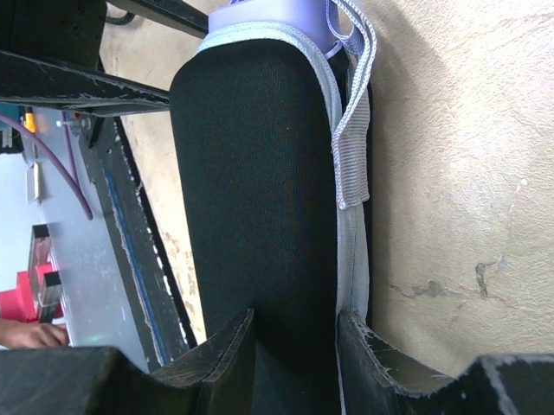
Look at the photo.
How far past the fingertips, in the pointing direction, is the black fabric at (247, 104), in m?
about 0.034 m
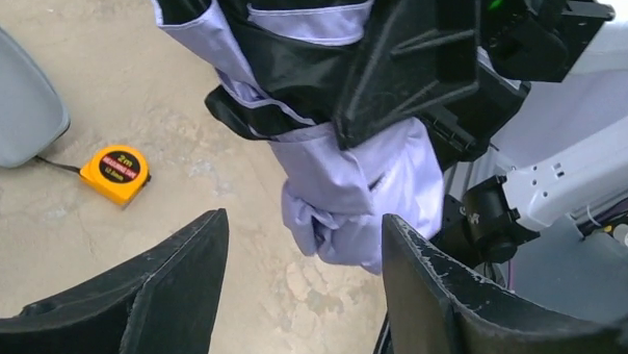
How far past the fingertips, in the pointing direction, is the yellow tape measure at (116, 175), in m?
about 0.204 m
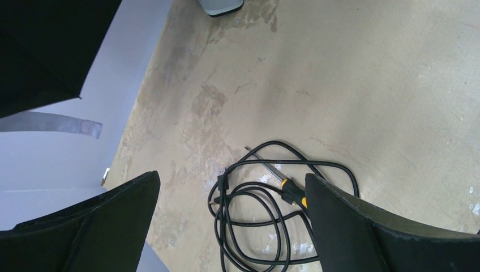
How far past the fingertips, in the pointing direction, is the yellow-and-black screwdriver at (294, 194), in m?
about 0.102 m
